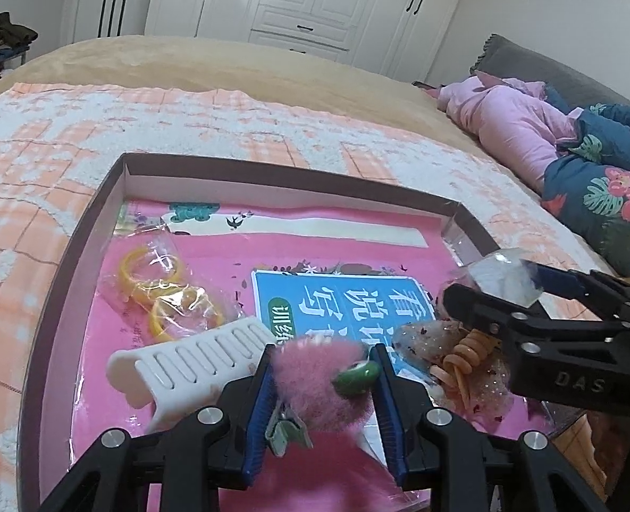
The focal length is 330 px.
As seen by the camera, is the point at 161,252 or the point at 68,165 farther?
the point at 68,165

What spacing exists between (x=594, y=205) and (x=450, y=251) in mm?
533

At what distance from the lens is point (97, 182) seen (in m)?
0.222

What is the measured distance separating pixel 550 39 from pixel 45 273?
2.533 meters

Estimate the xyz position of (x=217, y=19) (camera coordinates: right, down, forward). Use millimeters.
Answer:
(-722, -1754, 1881)

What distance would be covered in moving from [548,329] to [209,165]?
0.755 ft

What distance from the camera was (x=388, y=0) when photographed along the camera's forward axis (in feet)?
6.605

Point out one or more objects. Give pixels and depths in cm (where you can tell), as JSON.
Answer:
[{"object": "pink fluffy hair clip", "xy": [313, 385], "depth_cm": 9.3}, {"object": "white comb", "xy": [196, 363], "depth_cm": 10.6}, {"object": "orange spiral hair tie", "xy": [467, 358]}, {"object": "shallow brown box", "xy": [58, 284], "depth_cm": 11.1}]

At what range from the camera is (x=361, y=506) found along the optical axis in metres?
0.107

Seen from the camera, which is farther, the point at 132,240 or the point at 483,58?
the point at 483,58

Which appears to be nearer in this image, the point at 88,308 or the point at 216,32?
the point at 88,308

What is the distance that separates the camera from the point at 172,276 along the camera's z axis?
0.161 m

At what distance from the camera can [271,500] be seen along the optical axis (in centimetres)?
10.3

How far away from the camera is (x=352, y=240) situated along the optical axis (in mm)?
258

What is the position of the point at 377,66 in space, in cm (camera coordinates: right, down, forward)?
(52.1, -163.2, 243.2)

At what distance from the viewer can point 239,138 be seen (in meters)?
0.345

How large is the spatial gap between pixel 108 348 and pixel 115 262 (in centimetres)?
6.0

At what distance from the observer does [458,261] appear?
0.954ft
